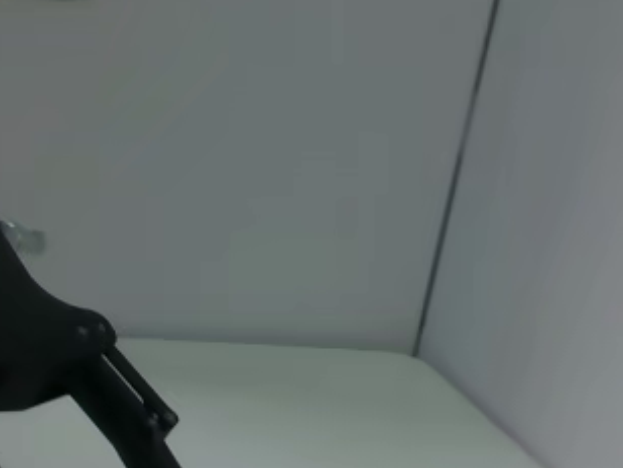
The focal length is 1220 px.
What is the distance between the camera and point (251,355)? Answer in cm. 88.0 cm
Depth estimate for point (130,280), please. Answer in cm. 86.6 cm
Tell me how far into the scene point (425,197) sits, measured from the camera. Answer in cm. 91.0 cm
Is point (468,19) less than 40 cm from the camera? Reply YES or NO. NO
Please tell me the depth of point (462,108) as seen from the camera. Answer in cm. 89.3 cm
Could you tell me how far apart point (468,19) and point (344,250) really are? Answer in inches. 7.3 in
